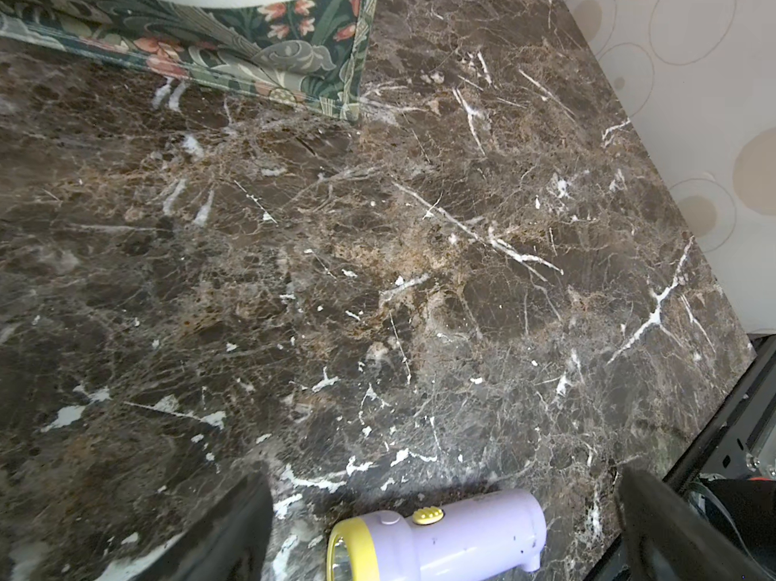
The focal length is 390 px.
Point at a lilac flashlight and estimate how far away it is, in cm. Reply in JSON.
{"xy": [397, 561], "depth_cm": 17.5}
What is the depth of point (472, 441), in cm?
25.8
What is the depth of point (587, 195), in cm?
42.0
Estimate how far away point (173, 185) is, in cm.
22.3
